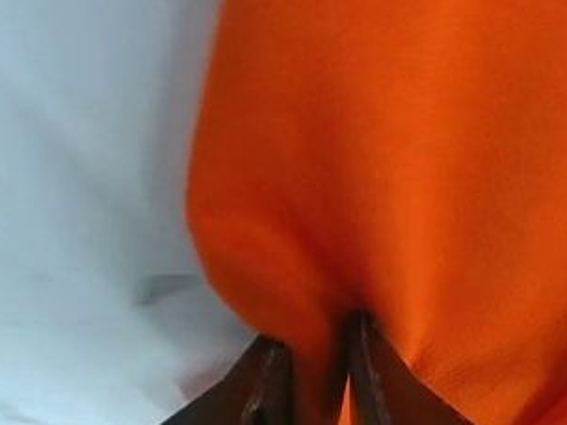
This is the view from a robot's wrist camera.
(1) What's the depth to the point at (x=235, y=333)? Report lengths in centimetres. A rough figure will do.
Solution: ~15 cm
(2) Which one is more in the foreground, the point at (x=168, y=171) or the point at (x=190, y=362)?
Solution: the point at (x=168, y=171)
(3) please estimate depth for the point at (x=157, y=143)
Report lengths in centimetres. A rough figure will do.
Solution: ~12 cm
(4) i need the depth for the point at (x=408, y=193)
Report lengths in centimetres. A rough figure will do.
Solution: ~12 cm
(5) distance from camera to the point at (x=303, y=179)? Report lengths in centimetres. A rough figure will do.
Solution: ~12 cm
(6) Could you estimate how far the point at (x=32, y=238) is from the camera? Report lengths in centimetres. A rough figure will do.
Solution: ~13 cm
